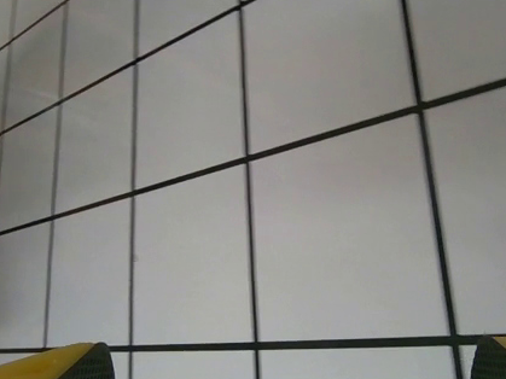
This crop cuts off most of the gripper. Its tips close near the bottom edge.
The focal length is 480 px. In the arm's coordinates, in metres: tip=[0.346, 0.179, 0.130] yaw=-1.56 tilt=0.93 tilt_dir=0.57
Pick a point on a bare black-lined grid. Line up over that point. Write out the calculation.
Bare black-lined grid: pixel (453, 340)
Spot straight below the gripper: (467, 343)
Error right in the image ≈ -0.005 m
Error up in the image ≈ 0.001 m
Image right, in the arm's axes = (cos(yaw), sin(yaw)) = (cos(-1.56), sin(-1.56)) = (0.011, -1.000)
Image up, in the arm's axes = (-sin(yaw), cos(yaw)) = (1.000, 0.011)
Move = error right * image right + error up * image up = -0.005 * (0.011, -1.000) + 0.001 * (1.000, 0.011) = (0.001, 0.005) m
Goal = tip + move = (0.346, 0.179) + (0.001, 0.005) = (0.347, 0.184) m
Length of the move = sqrt(0.001^2 + 0.005^2) = 0.005 m
Lined up before moving (within 0.02 m)? 0.005 < 0.02, so yes
